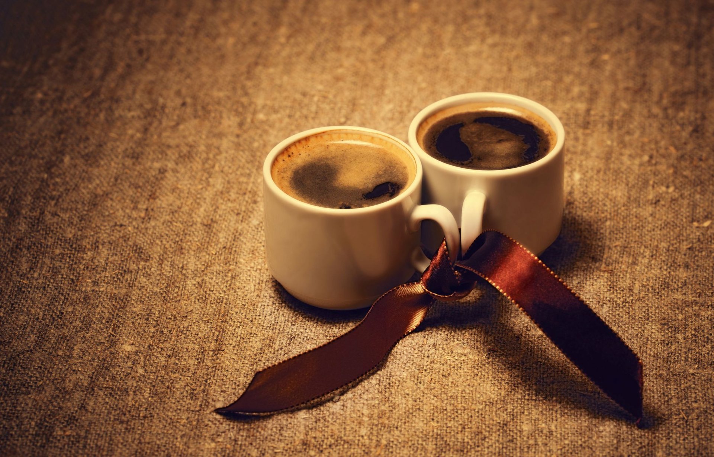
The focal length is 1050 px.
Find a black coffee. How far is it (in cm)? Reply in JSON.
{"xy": [343, 170], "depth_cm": 43.7}
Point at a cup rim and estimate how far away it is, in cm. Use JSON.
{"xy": [487, 99], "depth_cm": 47.5}
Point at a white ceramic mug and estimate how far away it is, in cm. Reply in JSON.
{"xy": [347, 237], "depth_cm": 40.4}
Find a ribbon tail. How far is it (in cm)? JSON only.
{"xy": [335, 357], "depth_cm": 40.8}
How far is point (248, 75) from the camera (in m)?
0.586
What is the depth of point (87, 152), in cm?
52.5
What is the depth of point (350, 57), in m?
0.599
